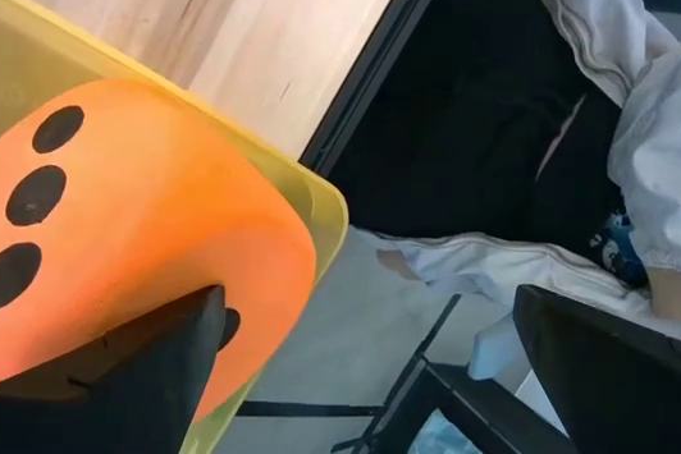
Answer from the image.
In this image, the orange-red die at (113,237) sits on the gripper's left.
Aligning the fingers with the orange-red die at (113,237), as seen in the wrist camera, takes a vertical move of 2.5 centimetres up.
